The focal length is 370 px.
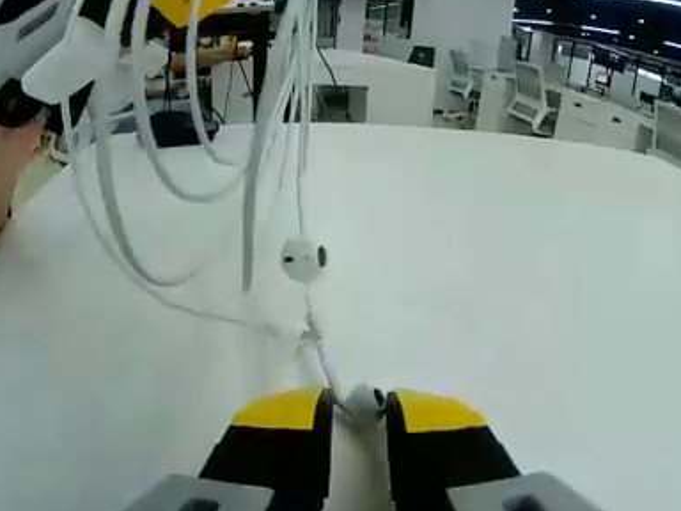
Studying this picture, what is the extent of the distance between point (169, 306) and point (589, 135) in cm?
306.6

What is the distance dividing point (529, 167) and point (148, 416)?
44.7cm

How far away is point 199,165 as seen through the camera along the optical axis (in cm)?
34.7

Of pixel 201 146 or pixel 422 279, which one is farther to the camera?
pixel 201 146

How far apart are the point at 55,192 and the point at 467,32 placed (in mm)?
4604

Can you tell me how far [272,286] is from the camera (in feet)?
0.659

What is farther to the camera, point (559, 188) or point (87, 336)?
point (559, 188)

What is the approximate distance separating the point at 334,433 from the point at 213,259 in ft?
0.435

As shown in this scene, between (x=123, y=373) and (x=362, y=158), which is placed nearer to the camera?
(x=123, y=373)

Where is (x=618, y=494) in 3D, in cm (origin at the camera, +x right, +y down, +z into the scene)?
(10.7, 9.8, 9.4)

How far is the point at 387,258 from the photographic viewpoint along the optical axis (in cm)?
22.9

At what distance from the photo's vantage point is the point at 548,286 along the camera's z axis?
209mm

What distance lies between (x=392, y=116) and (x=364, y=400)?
200.5 centimetres

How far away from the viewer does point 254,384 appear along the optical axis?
14.7 cm

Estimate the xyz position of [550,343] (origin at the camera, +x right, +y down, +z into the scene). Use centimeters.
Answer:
(10.8, 4.7, 16.8)

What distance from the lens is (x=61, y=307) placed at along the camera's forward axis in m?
0.168

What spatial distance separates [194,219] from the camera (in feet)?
0.848

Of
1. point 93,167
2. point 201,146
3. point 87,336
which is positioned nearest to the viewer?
point 87,336

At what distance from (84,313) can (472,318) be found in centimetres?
21.0

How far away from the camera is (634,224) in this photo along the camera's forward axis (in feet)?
0.952

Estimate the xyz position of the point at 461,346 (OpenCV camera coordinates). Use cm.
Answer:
(5.8, 4.4, 16.9)

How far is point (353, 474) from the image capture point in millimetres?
115

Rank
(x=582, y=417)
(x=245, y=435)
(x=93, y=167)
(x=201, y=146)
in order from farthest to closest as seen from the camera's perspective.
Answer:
(x=201, y=146) → (x=93, y=167) → (x=582, y=417) → (x=245, y=435)
